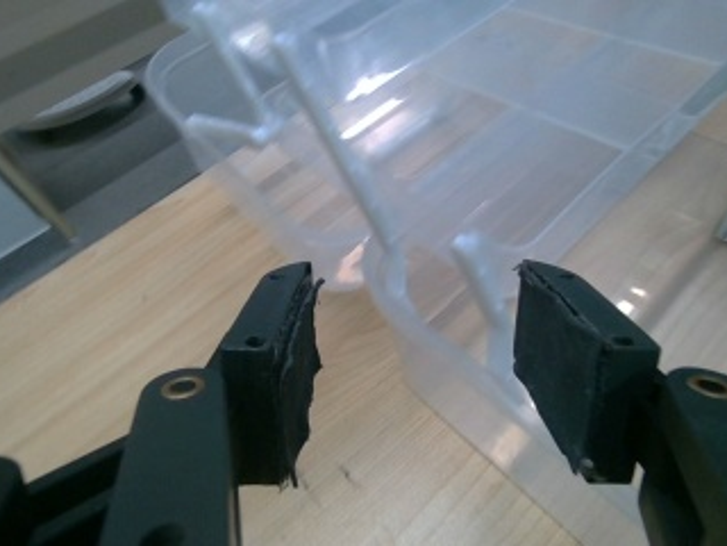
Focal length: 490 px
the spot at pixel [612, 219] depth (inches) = 13.5
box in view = True.
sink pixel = Not in view.
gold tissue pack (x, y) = No gold tissue pack visible.
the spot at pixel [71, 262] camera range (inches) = 16.1
